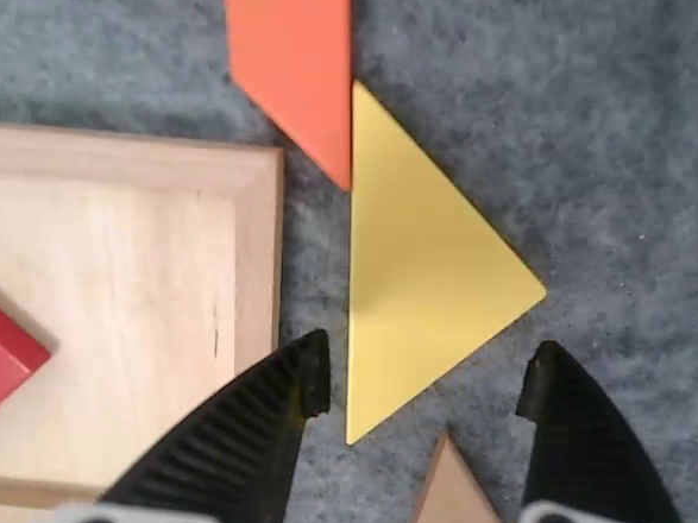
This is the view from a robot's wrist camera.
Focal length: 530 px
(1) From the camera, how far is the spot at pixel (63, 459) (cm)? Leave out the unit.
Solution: 17
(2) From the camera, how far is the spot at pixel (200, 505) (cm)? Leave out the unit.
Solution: 8
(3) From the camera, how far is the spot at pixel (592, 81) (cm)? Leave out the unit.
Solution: 12
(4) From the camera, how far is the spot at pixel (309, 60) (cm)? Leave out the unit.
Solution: 12
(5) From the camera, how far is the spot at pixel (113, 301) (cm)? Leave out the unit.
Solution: 15
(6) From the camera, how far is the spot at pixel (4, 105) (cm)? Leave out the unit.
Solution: 13
